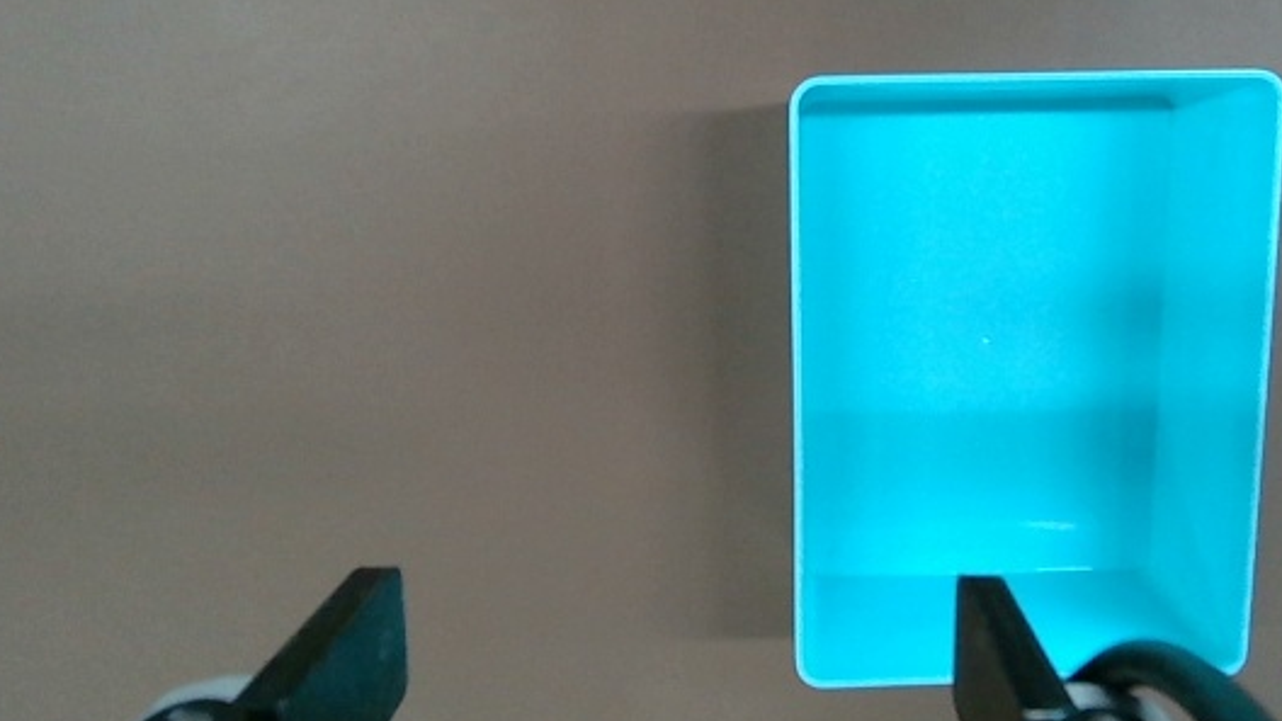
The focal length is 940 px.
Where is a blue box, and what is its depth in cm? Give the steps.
Position in the image: (1037, 253)
Endpoints: (795, 380), (1266, 376)
Apparent size = sqrt((1266 - 795)**2 + (380 - 376)**2) = 471 px
True size ~ 25.5 cm
Distance = focal length * true size / apparent size = 940 * 25.5 / 471 = 50.9 cm
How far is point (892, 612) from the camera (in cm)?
55.3
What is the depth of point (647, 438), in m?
0.579
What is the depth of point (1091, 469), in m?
0.582
